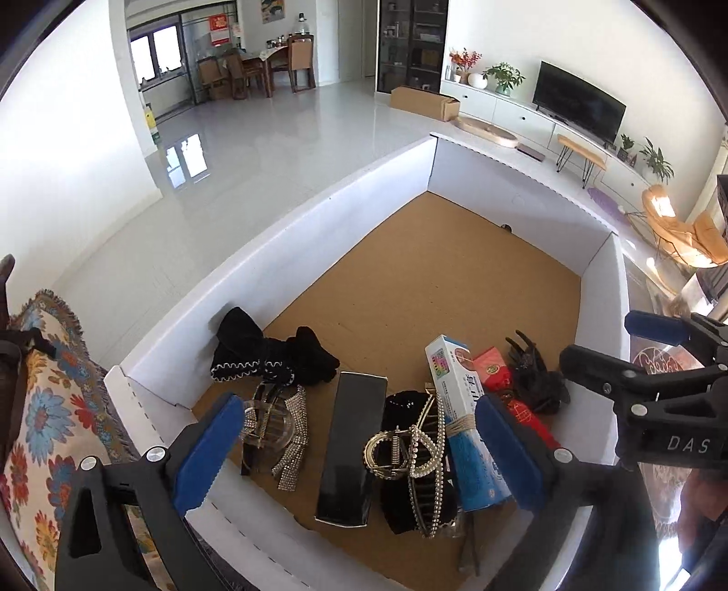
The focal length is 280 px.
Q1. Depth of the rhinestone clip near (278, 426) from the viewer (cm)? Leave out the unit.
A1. 20.7

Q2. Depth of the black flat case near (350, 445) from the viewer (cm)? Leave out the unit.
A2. 16.6

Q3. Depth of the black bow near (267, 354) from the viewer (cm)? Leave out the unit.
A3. 20.5

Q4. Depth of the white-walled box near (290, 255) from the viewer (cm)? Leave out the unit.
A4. 24.4

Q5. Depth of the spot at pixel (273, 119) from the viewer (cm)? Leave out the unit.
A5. 221.6

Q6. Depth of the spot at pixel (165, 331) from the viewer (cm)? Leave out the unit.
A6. 16.6

